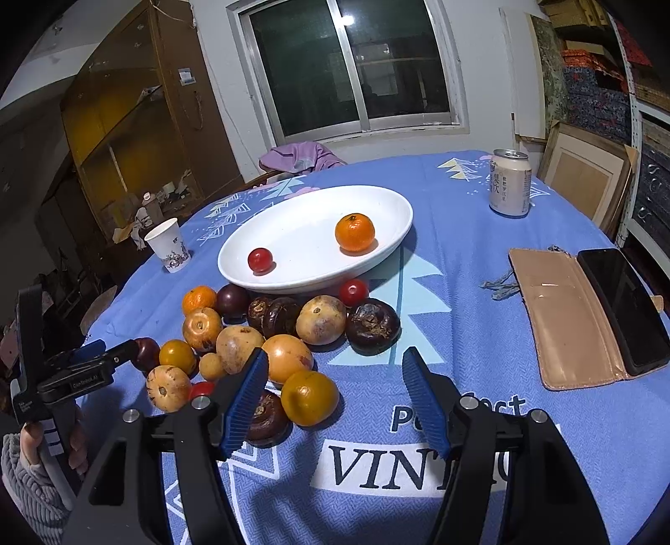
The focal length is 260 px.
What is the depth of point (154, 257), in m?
0.492
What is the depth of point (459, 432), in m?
0.064
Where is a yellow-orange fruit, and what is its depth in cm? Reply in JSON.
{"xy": [310, 397], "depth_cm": 14.5}
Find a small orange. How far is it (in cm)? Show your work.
Position in the image: (355, 232)
Endpoints: (335, 232), (374, 232)
Span in pixels = 374 − 335 = 39 px
Actual span ≈ 4.4 cm
Depth = focal length × actual span / span in pixels = 260 × 4.4 / 39 = 29.3 cm
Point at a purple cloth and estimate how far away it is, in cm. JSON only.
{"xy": [300, 157], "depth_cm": 110.1}
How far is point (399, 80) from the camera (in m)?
1.085
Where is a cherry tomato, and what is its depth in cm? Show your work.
Position in the image: (260, 260)
Endpoints: (254, 249), (267, 273)
Span in pixels = √((267 − 254)² + (273 − 249)²) = 27 px
Actual span ≈ 3.3 cm
Depth = focal length × actual span / span in pixels = 260 × 3.3 / 27 = 31.8 cm
